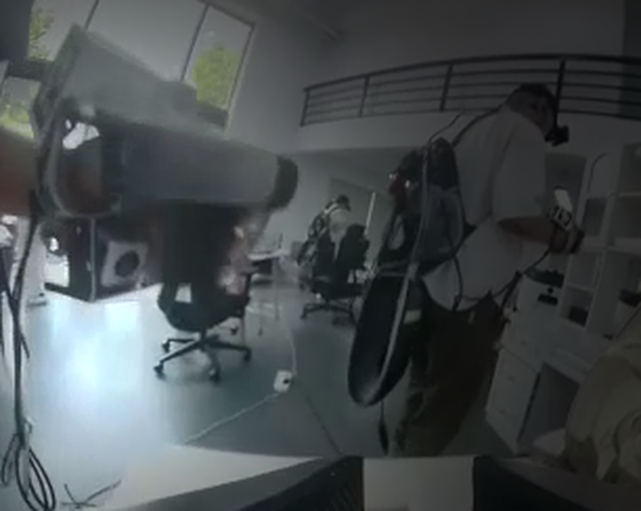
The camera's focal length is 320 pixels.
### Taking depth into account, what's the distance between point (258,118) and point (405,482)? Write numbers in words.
Four hundred ninety-five centimetres

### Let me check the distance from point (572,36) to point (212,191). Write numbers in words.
Four hundred twenty centimetres

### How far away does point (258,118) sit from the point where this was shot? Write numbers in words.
Four hundred sixty-one centimetres

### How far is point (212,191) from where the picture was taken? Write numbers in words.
Fourteen centimetres

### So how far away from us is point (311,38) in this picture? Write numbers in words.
Four hundred fifty-nine centimetres

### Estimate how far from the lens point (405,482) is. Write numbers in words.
Twenty-nine centimetres

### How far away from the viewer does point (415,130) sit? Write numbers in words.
Three hundred fifty-five centimetres

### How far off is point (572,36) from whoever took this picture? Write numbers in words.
Two hundred forty centimetres

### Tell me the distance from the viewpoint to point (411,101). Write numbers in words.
Three hundred sixty-four centimetres

